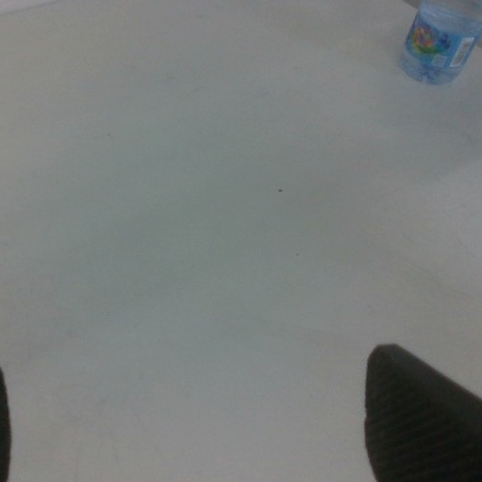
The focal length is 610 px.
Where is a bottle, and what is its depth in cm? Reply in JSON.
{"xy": [450, 20], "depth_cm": 57.6}
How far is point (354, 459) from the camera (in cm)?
36.2
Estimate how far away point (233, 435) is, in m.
0.36
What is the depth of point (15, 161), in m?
0.51
